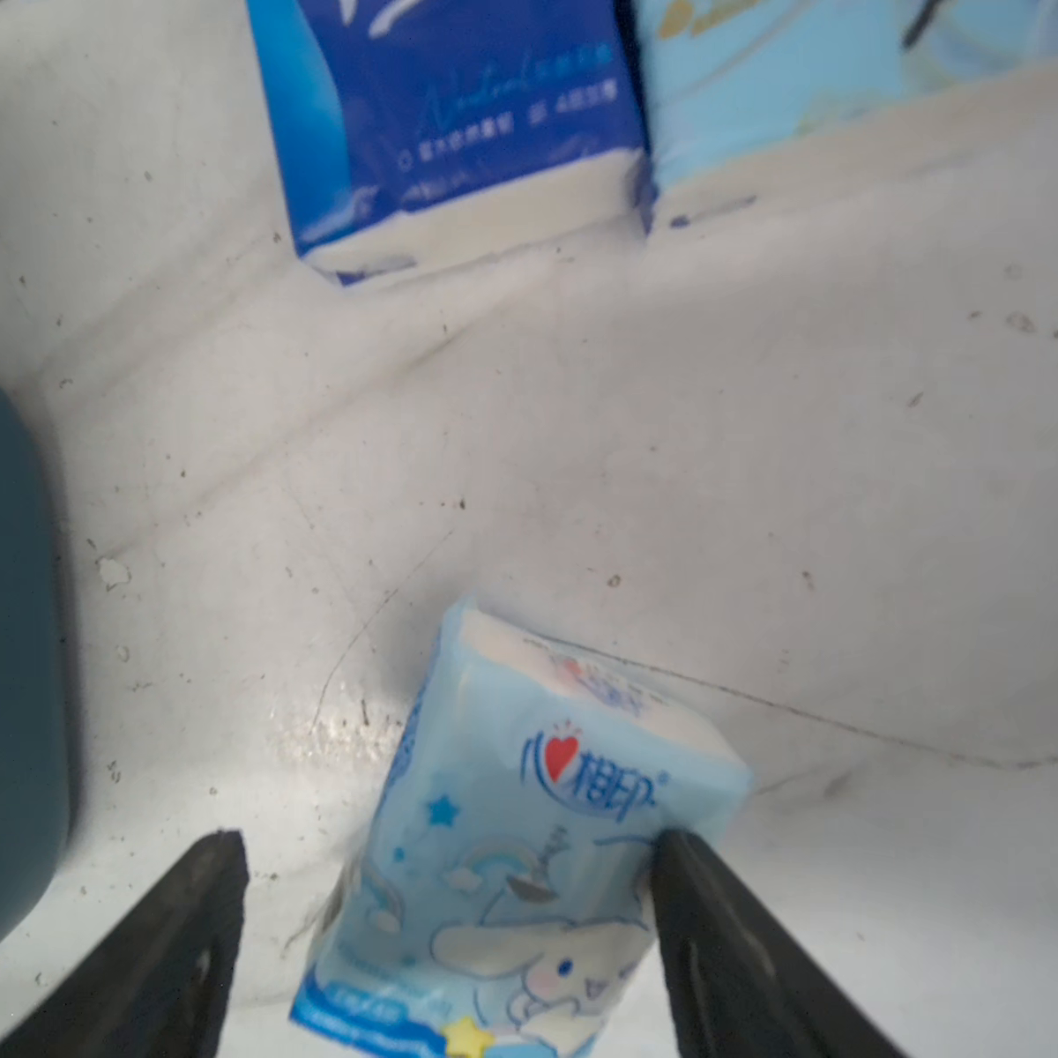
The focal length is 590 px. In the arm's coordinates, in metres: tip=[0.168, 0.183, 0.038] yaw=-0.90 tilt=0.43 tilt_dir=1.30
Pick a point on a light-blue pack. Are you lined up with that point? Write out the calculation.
Light-blue pack: at (486, 931)
Going straight down, the gripper lands at: (454, 868)
Offset right in the picture ≈ 0.006 m
Offset up in the picture ≈ -0.007 m
Picture right, in the arm's axes = (cos(yaw), sin(yaw)) = (cos(-0.90), sin(-0.90)) = (0.622, -0.783)
Picture up, in the arm's axes = (-sin(yaw), cos(yaw)) = (0.783, 0.622)
Move = offset right × picture right + offset up × picture up = 0.006 × (0.622, -0.783) + (-0.007) × (0.783, 0.622) = (-0.002, -0.009) m
Target = tip + move = (0.168, 0.183) + (-0.002, -0.009) = (0.166, 0.174) m
Length of the move = √((-0.002)² + (-0.009)²) = 0.009 m
Lined up (within 0.02 m)? 0.009 < 0.02, so yes
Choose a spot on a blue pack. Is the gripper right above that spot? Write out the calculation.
Blue pack: at (428, 100)
Going straight down, the gripper lands at: (454, 868)
Offset right in the picture ≈ -0.003 m
Offset up in the picture ≈ 0.106 m
Picture right, in the arm's axes = (cos(yaw), sin(yaw)) = (cos(-0.90), sin(-0.90)) = (0.622, -0.783)
Picture up, in the arm's axes = (-sin(yaw), cos(yaw)) = (0.783, 0.622)
Move = offset right × picture right + offset up × picture up = -0.003 × (0.622, -0.783) + 0.106 × (0.783, 0.622) = (0.081, 0.068) m
Target = tip + move = (0.168, 0.183) + (0.081, 0.068) = (0.249, 0.251) m
Length of the move = √(0.081² + 0.068²) = 0.106 m
Lined up (within 0.02 m)? 0.106 ≥ 0.02, so no
